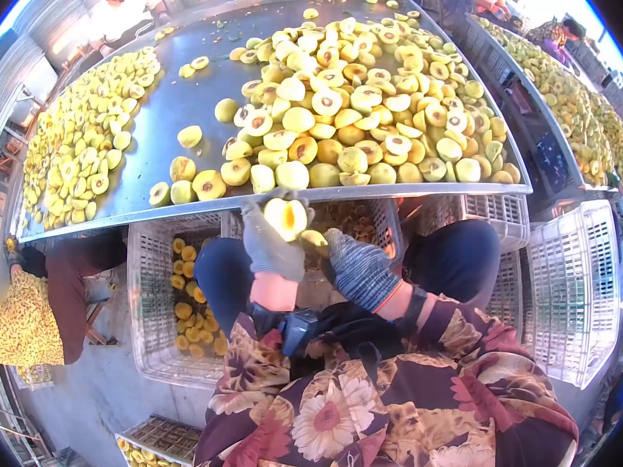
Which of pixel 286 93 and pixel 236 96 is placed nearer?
pixel 286 93

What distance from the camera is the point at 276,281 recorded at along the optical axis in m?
0.294

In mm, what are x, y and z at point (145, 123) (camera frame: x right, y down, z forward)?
(-508, -343, 552)

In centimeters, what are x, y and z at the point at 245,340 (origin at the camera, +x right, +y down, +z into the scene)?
(-8.7, 14.3, 28.9)

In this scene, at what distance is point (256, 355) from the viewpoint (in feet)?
0.925

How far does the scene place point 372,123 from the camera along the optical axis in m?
0.445

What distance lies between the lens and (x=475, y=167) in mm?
412

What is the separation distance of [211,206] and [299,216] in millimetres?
187

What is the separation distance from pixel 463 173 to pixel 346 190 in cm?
27.1

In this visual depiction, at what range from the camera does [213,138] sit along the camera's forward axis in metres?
0.515

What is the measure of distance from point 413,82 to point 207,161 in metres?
0.532

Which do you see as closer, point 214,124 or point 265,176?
point 265,176

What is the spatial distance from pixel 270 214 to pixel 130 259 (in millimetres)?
570

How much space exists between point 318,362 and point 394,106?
20.80 inches

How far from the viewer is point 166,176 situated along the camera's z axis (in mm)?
501

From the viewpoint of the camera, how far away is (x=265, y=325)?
288 millimetres

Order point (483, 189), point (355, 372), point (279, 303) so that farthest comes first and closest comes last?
point (483, 189) > point (279, 303) > point (355, 372)

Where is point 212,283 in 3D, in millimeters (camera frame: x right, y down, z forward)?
(-171, 87, 384)

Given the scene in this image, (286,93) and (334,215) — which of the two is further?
(334,215)

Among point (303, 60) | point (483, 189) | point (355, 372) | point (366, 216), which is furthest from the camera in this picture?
point (366, 216)

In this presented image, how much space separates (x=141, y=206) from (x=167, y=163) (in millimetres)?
129

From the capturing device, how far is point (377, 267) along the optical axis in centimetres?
32.9

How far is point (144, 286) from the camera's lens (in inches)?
24.49
